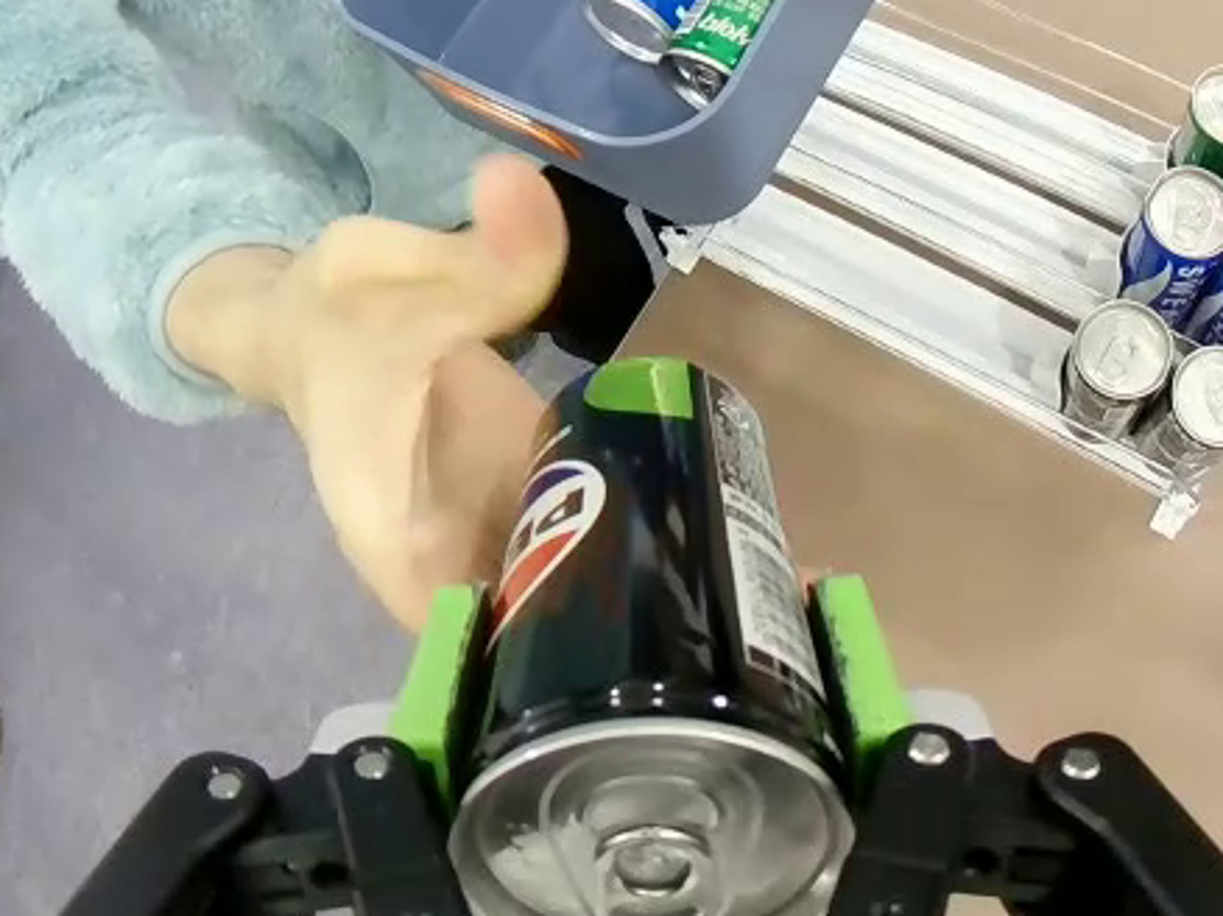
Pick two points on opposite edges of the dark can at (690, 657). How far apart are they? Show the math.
Real size ≈ 4.3 cm
Opposite edges: (490, 657), (816, 657)
Apparent size = 816 − 490 = 326 px
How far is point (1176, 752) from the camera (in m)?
0.50
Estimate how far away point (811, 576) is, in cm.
59.8
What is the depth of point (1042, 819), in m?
0.09
